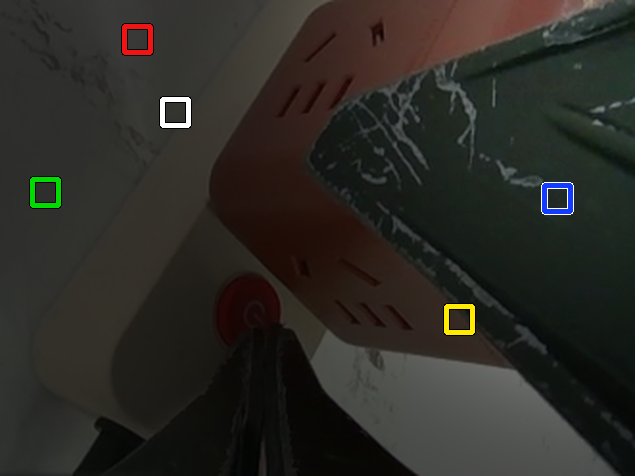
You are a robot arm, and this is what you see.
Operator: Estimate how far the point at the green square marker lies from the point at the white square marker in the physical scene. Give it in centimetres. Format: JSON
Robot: {"result_cm": 3.8}
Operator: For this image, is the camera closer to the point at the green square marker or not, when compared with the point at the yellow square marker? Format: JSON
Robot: {"result": false}
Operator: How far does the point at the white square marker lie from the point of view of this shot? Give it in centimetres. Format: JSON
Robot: {"result_cm": 17.4}
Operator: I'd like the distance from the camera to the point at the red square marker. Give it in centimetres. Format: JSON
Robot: {"result_cm": 16.6}
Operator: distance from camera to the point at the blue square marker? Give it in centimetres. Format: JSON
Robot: {"result_cm": 8.5}
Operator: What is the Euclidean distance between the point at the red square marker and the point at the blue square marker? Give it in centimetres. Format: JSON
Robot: {"result_cm": 11.2}
